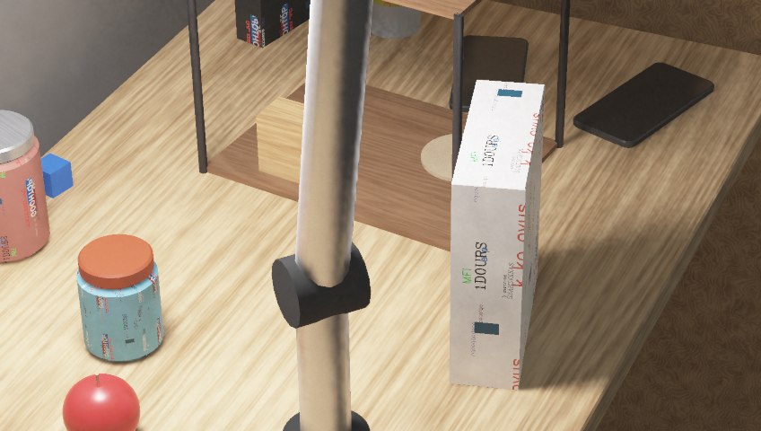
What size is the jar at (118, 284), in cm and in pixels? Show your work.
Physical span ≈ 11.0 cm
Opposite edges: (112, 234), (127, 361)
Apparent span = √((127 - 112)² + (361 - 234)²) = 128 px
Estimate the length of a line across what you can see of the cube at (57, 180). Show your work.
Physical span ≈ 3.8 cm
Opposite edges: (55, 155), (59, 194)
Apparent span = √((59 - 55)² + (194 - 155)²) = 39 px
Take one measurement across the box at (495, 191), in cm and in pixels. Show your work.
Physical span ≈ 26.0 cm
Opposite edges: (487, 386), (500, 82)
Apparent span = √((500 - 487)² + (386 - 82)²) = 304 px
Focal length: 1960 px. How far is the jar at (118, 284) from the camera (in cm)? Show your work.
Distance from the camera = focal length · physical span / apparent span = 1960 · 11.0 / 128 = 168.4 cm
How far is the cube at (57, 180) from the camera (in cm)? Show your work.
Distance from the camera = focal length · physical span / apparent span = 1960 · 3.8 / 39 = 191.0 cm
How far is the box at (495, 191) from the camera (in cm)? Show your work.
Distance from the camera = focal length · physical span / apparent span = 1960 · 26.0 / 304 = 167.6 cm
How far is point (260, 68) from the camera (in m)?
2.12
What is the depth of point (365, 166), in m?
1.95
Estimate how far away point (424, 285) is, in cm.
179.5
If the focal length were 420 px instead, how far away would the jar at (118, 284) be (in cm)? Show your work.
Distance from the camera = focal length · physical span / apparent span = 420 · 11.0 / 128 = 36.1 cm
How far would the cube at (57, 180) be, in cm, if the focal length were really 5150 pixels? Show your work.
Distance from the camera = focal length · physical span / apparent span = 5150 · 3.8 / 39 = 501.8 cm
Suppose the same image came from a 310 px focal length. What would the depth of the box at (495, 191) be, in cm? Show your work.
Distance from the camera = focal length · physical span / apparent span = 310 · 26.0 / 304 = 26.5 cm
